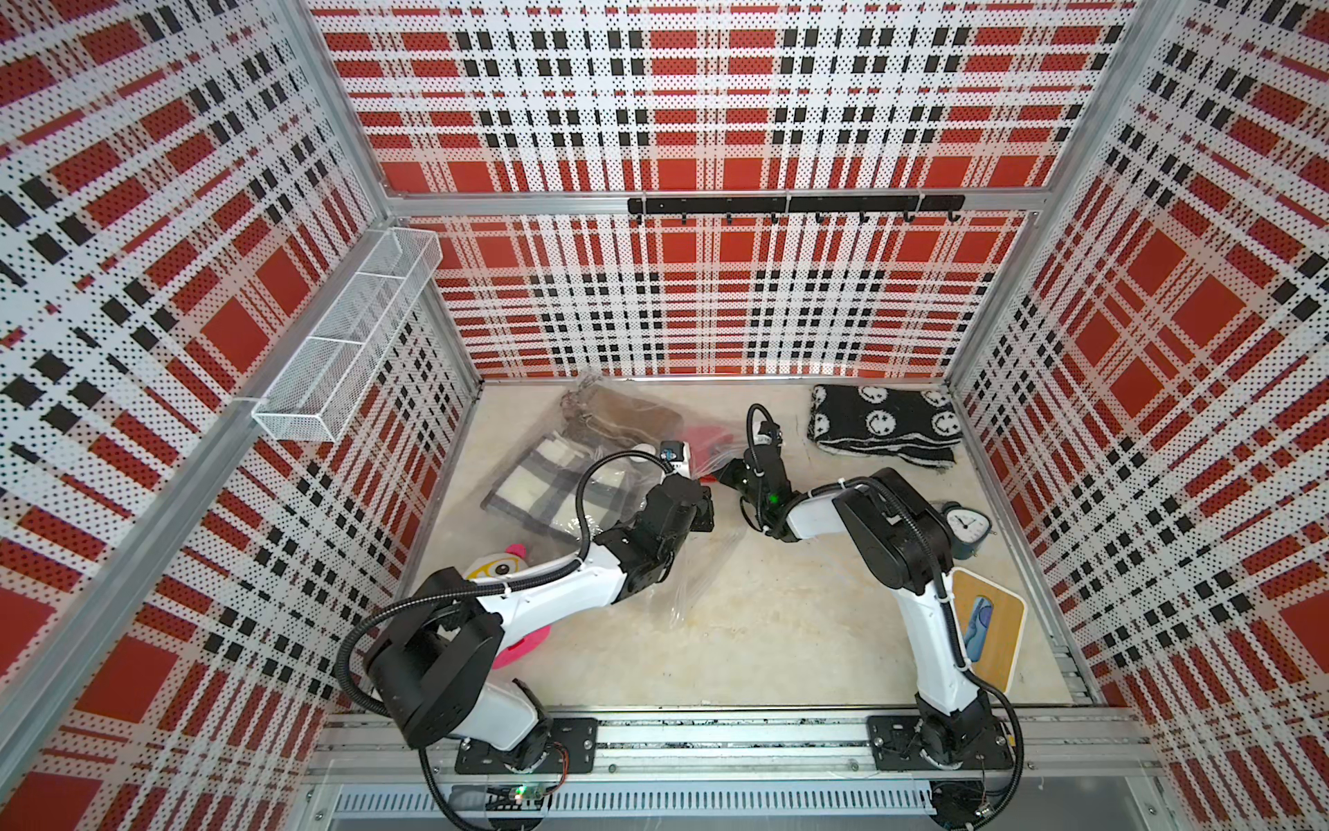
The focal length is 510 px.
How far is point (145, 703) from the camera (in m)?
0.53
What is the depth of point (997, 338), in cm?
111.6
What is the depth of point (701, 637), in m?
0.85
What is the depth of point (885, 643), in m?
0.85
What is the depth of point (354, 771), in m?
0.73
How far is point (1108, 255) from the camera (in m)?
0.81
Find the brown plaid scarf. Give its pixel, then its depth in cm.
(591, 410), 109.8 cm
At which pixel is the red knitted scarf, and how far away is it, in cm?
(700, 441), 90.4 cm
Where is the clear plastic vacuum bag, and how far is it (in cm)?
(608, 446), 105.4 cm
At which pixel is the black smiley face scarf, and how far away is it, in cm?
(923, 425), 107.7 cm
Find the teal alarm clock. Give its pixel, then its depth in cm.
(968, 528), 93.0 cm
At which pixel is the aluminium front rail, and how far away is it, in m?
(1055, 744), 0.764 m
